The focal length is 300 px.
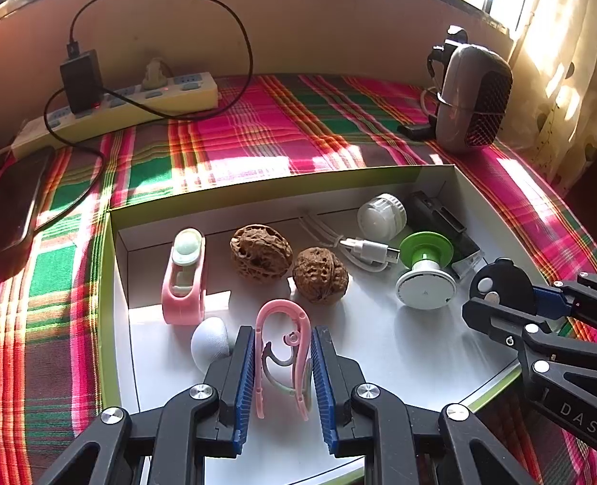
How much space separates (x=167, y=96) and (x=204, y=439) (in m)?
0.312

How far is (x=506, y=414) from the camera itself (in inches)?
4.64

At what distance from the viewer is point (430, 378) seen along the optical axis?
0.432ft

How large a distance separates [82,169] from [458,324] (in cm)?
32.4

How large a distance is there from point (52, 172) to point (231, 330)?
0.815 ft

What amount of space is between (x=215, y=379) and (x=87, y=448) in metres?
0.046

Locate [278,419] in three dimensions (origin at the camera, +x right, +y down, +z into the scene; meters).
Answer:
(-0.008, 0.077, 0.112)

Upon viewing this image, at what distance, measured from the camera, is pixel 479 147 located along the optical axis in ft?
0.978

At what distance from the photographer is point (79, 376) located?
0.350 ft

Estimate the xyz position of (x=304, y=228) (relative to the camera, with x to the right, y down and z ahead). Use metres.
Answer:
(0.003, -0.009, 0.185)

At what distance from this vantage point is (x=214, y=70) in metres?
0.371

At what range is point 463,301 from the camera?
0.166m

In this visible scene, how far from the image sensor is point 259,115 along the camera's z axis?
295 millimetres

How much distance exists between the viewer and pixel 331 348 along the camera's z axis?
9.9cm

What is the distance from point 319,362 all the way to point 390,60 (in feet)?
1.754

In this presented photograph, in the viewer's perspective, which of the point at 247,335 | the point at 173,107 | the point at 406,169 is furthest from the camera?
the point at 173,107

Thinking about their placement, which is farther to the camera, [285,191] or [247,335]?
[285,191]

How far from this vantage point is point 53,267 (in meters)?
0.143

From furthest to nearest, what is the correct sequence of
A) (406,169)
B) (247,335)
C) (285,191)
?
(406,169), (285,191), (247,335)

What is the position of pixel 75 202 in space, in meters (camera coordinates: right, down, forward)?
(-0.172, -0.034, 0.179)

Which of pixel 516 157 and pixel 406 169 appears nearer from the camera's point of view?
pixel 406 169

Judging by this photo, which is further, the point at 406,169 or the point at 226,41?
the point at 226,41

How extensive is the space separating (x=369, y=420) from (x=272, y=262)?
8.9 centimetres
